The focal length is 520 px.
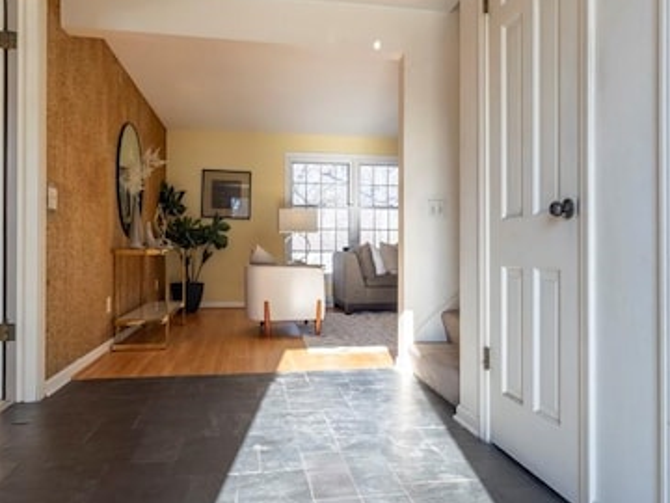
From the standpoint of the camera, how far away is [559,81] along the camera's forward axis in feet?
5.45

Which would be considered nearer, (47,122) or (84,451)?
(84,451)

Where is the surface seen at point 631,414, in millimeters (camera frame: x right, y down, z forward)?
(720, 399, 1266)

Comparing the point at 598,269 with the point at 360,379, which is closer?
the point at 598,269

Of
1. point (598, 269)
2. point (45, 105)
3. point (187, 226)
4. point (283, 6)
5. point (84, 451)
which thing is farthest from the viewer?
point (187, 226)

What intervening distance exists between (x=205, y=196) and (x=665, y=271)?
656 cm

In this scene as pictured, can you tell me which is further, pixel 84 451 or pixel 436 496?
pixel 84 451

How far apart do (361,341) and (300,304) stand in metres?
0.71

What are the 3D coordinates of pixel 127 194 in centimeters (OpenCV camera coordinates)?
(-184, -49, 465)

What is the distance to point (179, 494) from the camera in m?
1.58

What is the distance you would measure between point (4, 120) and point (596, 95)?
8.66 ft

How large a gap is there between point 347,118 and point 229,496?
5.68 metres

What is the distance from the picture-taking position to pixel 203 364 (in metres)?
3.55

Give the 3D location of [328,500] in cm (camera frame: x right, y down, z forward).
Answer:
(-2, 76, 156)

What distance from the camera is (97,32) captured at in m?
3.27

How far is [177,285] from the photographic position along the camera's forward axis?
702cm

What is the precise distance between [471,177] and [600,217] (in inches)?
36.3

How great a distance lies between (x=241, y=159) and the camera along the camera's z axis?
7.35 m

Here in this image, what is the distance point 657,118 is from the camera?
3.98ft

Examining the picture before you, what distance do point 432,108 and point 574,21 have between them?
1.98 m

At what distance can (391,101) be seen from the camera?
6.05 meters

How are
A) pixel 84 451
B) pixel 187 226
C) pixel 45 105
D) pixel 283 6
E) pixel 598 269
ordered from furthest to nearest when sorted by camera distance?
pixel 187 226, pixel 283 6, pixel 45 105, pixel 84 451, pixel 598 269

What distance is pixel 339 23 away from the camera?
3.47 m
